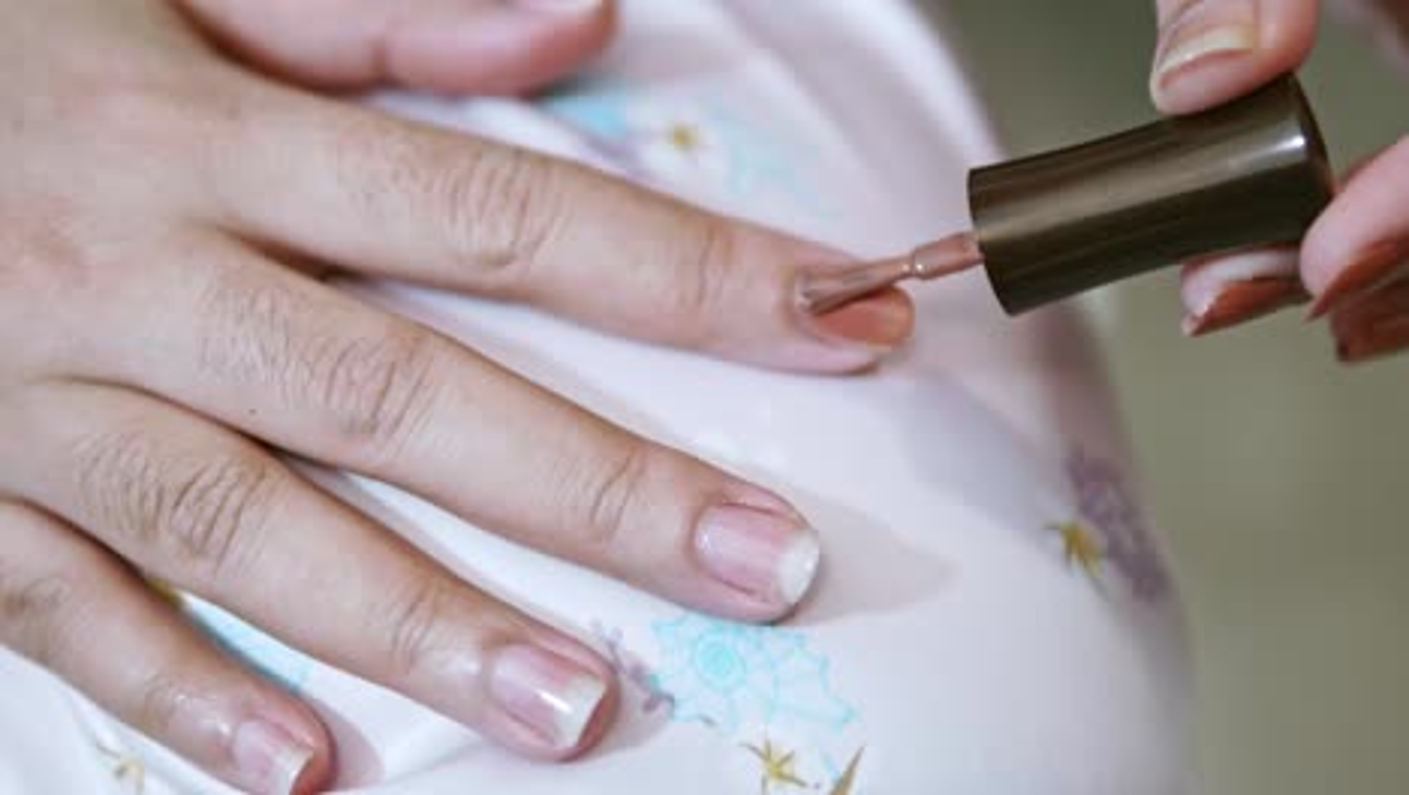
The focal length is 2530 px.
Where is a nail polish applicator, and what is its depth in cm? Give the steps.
Position in the image: (1124, 203)
Endpoints: (799, 299), (1323, 149)
Span in pixels = sqrt((1323 - 799)^2 + (299 - 149)^2) = 545 px
Physical span ≈ 5.8 cm
Distance = focal length * physical span / span in pixels = 2530 * 5.8 / 545 = 26.9 cm
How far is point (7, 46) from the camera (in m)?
0.317
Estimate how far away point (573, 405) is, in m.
0.296
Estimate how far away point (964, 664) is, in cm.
29.0
